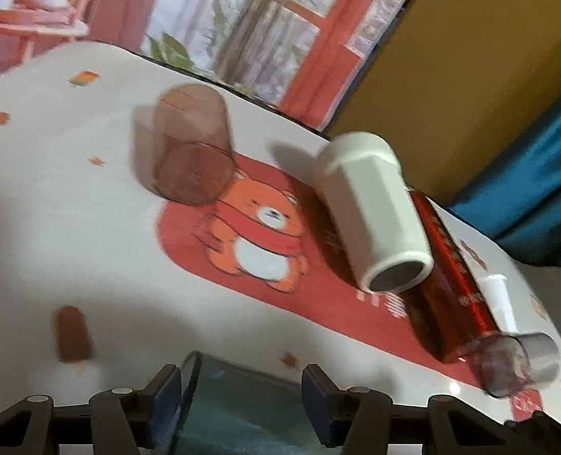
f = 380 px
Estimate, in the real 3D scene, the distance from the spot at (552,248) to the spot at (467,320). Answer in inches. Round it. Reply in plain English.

Somewhere around 18 in.

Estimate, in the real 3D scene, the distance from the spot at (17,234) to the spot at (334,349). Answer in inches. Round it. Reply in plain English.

Somewhere around 9 in.

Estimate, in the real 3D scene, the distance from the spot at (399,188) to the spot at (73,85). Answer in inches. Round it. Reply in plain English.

Somewhere around 14 in.

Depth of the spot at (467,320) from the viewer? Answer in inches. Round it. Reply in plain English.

Looks like 12 in.

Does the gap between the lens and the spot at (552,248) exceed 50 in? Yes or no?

no

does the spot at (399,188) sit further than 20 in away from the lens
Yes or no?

no

